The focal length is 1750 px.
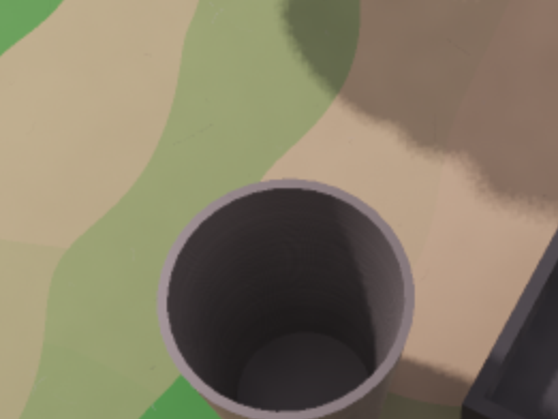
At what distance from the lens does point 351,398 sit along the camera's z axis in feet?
1.665

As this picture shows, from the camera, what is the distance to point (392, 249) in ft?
1.724

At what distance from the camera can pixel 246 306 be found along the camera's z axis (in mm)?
594

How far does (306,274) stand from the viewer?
586mm

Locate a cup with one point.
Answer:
[289,317]
